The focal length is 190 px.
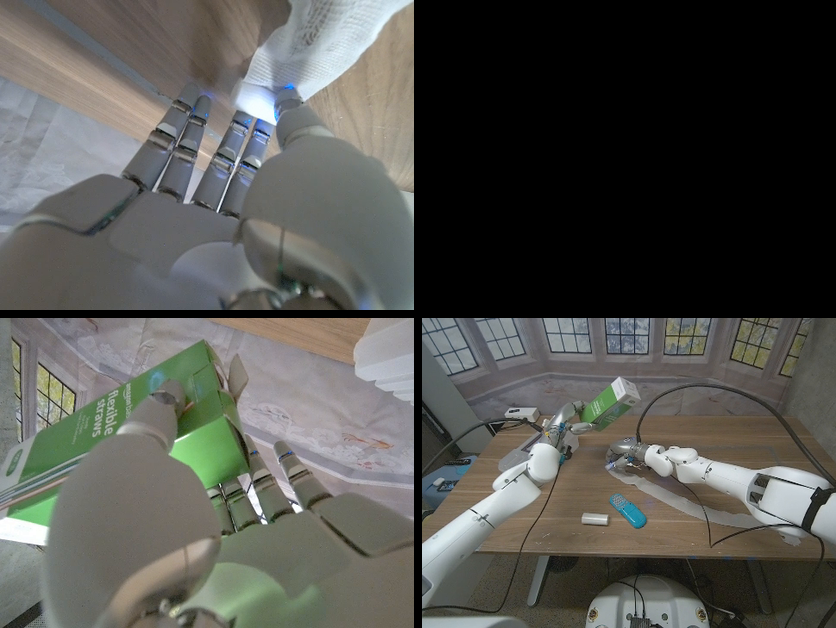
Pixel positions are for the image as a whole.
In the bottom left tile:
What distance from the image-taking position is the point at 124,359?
0.553 meters

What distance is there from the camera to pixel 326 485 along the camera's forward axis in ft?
1.416

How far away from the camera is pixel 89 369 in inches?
23.11

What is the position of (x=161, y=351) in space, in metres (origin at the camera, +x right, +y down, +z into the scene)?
(-0.114, -0.290, 0.518)

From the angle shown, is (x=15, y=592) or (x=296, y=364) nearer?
(x=296, y=364)

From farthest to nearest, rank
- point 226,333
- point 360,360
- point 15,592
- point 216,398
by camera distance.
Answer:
point 15,592 > point 226,333 > point 360,360 > point 216,398

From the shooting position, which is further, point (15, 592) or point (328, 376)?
point (15, 592)

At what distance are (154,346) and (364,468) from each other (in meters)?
0.590

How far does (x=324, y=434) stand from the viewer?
16.70 inches

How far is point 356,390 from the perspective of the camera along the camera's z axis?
0.400 m

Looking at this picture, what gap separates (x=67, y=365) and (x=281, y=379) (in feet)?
2.003

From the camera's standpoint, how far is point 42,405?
2.245 ft

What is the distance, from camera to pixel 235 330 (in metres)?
0.463

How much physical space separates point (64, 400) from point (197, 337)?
17.87 inches

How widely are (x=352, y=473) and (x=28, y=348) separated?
986mm

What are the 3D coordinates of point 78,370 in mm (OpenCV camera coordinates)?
(-365, -272, 600)

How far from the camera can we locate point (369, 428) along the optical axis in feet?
1.314
